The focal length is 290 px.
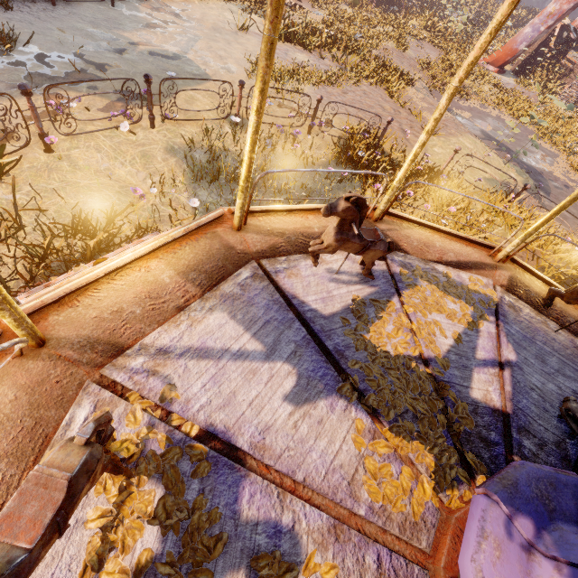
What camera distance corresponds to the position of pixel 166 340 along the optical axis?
229cm

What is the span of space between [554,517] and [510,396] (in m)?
1.31

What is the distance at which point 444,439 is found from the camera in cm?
244

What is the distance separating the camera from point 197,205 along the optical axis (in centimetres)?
509

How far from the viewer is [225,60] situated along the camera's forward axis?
9477 millimetres

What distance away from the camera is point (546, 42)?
2586 cm

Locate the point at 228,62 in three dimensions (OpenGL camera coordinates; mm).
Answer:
(-1984, 7363, -9406)

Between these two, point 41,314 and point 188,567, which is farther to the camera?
point 41,314

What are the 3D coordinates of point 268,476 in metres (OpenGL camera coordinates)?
(-0.14, -1.28, -1.98)

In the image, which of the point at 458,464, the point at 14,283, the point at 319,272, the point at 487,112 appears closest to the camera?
the point at 458,464

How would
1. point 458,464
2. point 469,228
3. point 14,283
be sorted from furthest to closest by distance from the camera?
point 469,228, point 14,283, point 458,464

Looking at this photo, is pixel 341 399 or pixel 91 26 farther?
pixel 91 26

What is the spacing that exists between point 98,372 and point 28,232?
3310 millimetres

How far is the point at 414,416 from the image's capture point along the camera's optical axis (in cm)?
250

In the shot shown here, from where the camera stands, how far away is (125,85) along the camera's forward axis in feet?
22.9

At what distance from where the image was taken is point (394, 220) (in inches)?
159

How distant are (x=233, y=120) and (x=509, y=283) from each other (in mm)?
6245

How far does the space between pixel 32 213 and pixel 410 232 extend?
17.8ft

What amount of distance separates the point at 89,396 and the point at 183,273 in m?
1.16

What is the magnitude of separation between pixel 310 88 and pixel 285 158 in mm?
5500

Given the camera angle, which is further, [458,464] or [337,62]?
[337,62]

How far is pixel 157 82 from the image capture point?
745cm

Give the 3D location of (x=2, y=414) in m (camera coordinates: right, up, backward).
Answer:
(-1.68, -0.74, -1.69)
